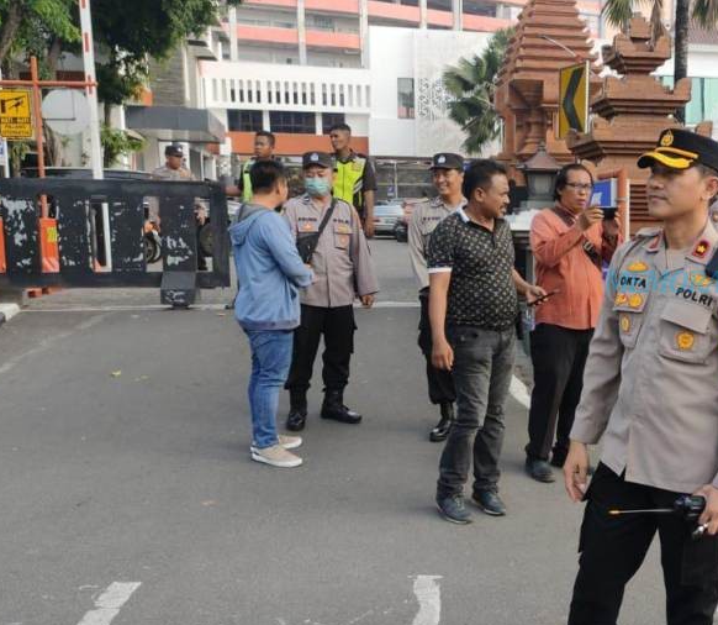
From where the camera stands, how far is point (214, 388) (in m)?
6.49

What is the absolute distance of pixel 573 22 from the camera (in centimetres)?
1009

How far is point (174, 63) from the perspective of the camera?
37259 millimetres

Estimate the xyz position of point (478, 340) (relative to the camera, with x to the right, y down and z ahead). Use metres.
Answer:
(0.60, 0.14, 3.76)

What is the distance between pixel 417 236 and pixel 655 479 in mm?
3216

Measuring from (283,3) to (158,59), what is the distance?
36.3 m

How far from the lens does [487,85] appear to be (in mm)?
32231

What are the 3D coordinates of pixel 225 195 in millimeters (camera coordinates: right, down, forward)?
(-1579, -1380, 8900)

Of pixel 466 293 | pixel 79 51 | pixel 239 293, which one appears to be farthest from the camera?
pixel 79 51

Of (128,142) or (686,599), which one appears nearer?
(686,599)

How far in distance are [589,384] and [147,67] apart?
26.3 meters

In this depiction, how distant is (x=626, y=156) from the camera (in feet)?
21.6

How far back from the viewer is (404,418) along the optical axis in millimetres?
5709

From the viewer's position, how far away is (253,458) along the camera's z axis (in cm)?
485

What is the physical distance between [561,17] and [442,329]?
7918 millimetres

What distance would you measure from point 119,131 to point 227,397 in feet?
64.9

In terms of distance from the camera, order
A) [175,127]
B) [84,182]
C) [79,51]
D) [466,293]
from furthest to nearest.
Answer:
[175,127] → [79,51] → [84,182] → [466,293]

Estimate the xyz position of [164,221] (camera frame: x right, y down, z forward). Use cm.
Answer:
(-232, -109, 906)

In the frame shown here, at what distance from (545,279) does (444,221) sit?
925 millimetres

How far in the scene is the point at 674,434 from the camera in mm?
2153

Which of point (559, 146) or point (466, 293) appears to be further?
point (559, 146)

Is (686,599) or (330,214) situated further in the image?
(330,214)

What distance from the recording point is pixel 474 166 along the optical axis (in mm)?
3702
